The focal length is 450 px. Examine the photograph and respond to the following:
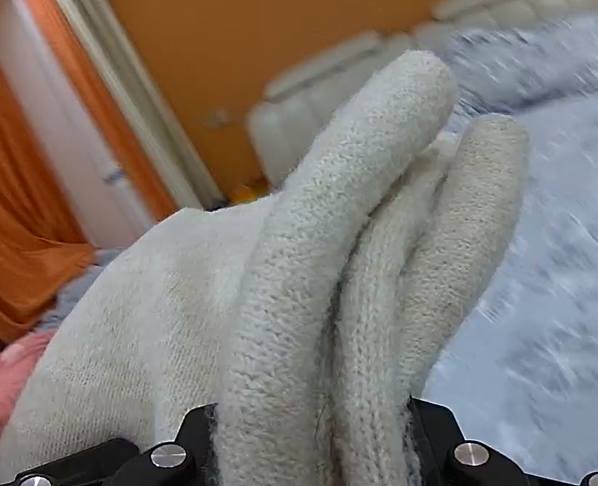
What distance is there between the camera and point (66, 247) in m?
2.354

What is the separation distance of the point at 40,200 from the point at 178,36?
1268 millimetres

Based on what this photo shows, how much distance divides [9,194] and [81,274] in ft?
2.298

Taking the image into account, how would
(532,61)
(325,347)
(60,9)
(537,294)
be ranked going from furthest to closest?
(60,9) > (532,61) > (537,294) > (325,347)

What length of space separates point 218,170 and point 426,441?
8.853ft

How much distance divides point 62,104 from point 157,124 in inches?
23.21

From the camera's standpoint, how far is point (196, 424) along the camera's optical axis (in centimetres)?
9.1

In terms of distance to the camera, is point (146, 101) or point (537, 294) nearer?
point (537, 294)

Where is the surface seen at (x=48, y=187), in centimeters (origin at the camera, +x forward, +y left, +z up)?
(242.1, 152.6, 34.5)

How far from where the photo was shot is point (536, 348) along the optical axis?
1.928 ft

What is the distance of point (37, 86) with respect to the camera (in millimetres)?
2253

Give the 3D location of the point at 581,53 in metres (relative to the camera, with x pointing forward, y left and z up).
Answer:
(1.310, -1.034, 0.710)

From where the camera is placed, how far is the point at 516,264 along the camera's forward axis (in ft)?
2.571

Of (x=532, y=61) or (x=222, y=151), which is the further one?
(x=222, y=151)

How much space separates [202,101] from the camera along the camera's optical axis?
8.341 ft

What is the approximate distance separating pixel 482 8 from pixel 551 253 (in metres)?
1.448

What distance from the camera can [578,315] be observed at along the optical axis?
1.927ft

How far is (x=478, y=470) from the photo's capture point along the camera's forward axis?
7.1cm

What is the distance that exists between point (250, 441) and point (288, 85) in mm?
2235

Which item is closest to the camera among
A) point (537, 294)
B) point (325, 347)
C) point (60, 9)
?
point (325, 347)

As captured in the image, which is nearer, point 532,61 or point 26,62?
point 532,61

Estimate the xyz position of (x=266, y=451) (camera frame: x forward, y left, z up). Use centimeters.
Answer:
(7.8, 0.6, -3.9)

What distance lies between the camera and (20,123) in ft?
7.764
